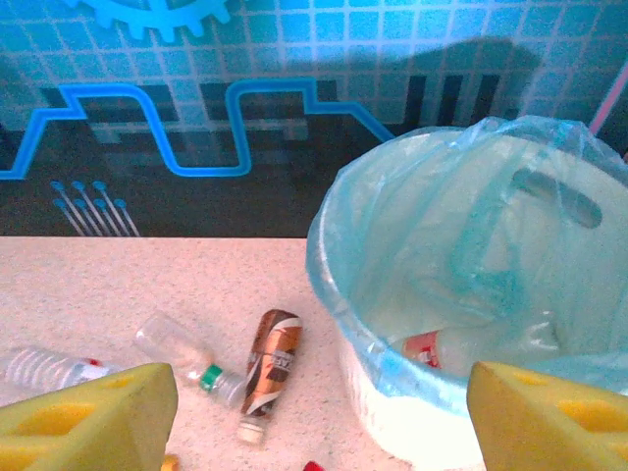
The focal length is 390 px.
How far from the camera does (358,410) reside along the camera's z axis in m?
0.426

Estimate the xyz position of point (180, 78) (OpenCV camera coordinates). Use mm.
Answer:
(-170, -203, 479)

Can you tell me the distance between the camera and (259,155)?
56.2cm

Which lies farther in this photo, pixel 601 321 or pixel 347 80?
pixel 347 80

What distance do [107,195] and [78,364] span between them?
283 mm

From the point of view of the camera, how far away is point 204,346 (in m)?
0.511

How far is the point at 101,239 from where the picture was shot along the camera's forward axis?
713mm

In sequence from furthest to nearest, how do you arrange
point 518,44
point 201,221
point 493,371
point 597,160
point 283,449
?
point 201,221 → point 283,449 → point 518,44 → point 597,160 → point 493,371

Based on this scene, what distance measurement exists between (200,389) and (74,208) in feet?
1.307

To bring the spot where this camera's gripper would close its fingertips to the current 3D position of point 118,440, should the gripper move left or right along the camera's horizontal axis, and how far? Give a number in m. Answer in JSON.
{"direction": "left", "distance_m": 0.037}

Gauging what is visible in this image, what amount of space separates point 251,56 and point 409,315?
1.225 feet

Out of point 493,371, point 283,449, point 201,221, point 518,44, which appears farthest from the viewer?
point 201,221

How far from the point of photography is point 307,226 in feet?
2.192

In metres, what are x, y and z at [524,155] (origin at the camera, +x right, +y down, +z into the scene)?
(0.199, -0.080, 0.362)

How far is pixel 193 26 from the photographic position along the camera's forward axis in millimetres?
431

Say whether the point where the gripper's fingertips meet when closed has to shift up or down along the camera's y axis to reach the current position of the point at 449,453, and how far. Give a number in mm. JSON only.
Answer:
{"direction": "down", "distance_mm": 168}

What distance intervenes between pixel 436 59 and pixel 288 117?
19.4 centimetres

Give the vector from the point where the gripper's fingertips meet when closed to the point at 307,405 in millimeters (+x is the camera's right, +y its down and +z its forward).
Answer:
(-12, 183, 409)

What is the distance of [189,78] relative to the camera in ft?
1.570

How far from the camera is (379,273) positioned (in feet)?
1.466

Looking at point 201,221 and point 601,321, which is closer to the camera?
point 601,321

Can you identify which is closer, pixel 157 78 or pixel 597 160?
pixel 597 160

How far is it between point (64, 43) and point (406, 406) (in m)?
0.541

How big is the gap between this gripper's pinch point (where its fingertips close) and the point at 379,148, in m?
0.292

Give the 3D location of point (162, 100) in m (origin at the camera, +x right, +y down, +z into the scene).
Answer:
(-0.202, -0.183, 0.504)

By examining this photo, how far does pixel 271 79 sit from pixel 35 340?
0.526 m

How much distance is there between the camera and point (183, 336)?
20.24 inches
